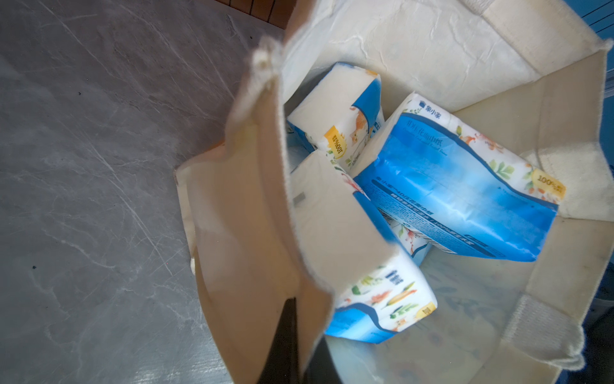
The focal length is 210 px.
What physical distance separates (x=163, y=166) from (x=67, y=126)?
0.372 feet

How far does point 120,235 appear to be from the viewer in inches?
10.88

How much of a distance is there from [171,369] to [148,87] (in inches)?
14.26

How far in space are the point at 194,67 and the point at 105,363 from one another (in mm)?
390

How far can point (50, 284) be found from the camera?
245 millimetres

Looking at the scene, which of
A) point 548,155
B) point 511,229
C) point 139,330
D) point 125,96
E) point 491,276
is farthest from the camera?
point 125,96

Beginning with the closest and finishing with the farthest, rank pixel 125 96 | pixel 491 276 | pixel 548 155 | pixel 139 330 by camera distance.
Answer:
1. pixel 548 155
2. pixel 491 276
3. pixel 139 330
4. pixel 125 96

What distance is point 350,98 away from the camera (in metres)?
0.174

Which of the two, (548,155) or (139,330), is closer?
(548,155)

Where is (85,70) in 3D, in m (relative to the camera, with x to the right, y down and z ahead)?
(-0.288, -0.148, 0.285)

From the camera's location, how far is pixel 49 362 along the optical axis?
23.7 centimetres

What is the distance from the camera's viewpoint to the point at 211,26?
361mm

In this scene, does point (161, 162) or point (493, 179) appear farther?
point (161, 162)

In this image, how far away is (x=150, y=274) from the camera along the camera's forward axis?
28.3 cm

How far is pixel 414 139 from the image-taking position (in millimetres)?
158

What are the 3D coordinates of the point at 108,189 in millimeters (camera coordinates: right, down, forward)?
(-250, 1, 278)

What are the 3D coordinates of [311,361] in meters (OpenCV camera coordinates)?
(0.003, 0.047, 0.063)

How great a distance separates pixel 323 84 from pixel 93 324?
0.362m

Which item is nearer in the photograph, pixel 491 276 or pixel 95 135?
pixel 491 276

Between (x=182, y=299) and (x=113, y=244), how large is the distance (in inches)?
4.31

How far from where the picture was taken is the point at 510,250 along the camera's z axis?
159 mm

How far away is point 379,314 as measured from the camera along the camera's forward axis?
5.61 inches

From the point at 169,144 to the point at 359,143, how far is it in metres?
0.274
